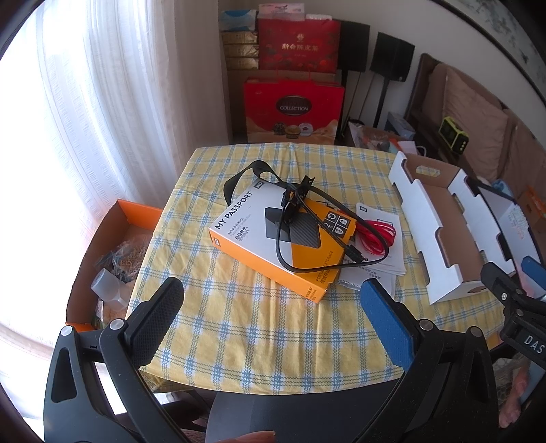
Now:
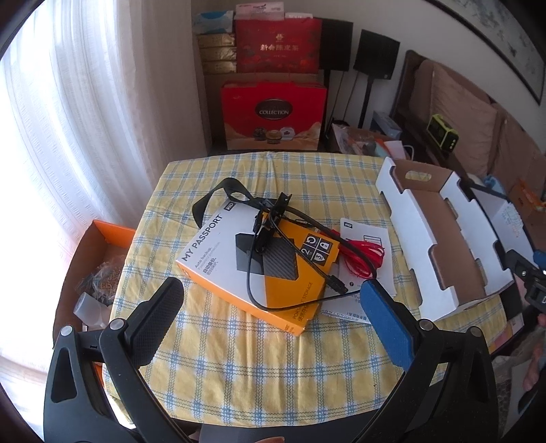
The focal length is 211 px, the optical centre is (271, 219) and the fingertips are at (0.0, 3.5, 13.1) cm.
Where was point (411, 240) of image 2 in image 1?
[420, 225]
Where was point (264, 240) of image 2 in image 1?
[291, 213]
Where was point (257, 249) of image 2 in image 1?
[285, 221]
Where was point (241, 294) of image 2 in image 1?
[270, 258]
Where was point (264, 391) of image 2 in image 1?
[284, 355]
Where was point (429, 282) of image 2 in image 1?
[435, 262]
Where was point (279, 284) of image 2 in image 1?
[304, 250]
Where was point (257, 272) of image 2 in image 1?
[284, 240]
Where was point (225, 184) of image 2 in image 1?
[254, 166]
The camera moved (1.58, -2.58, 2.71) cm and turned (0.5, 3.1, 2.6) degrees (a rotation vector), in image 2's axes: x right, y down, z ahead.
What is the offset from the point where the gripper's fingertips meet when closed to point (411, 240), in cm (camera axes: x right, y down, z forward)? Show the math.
Match in image 1: (420, 225)
Lens distortion: too large to triangulate
Depth ≈ 22.7 cm
Right of the camera ≈ 18.0 cm
Down from the camera ≈ 2.7 cm
From the fingertips = (right, down, depth) − fingertips = (18.0, 2.7, 22.7) − (0.0, 3.5, 13.1) = (18.0, -0.8, 9.6) cm
Between the fingers? no
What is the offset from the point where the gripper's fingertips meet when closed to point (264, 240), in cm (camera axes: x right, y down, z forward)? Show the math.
Match in image 1: (291, 213)
Lens distortion: small
Without the rotation = (291, 213) rotated by (-0.5, -3.1, -2.6) degrees = (279, 214)
Shift in y = 214 − 240 = -26 px
Pixels from centre = 214 − 219 = -5 px
Depth = (focal length × move down − pixels from centre × move ahead) ÷ shift = (211 × (-2.58) − (-5) × 2.71) ÷ (-26) = (-544.38 − (-13.55)) ÷ (-26) = -530.83 ÷ (-26) = 20.4 cm
Right of the camera = (x − centre x) × depth ÷ focal length = (264 − 271) × 20.4 ÷ 211 = -0.7 cm
Down from the camera = (y − centre y) × depth ÷ focal length = (240 − 219) × 20.4 ÷ 211 = 2.0 cm
From the fingertips = (right, down, depth) − fingertips = (-0.7, 2.0, 20.4) − (0.0, 3.5, 13.1) = (-0.7, -1.5, 7.3) cm
Between the fingers? no
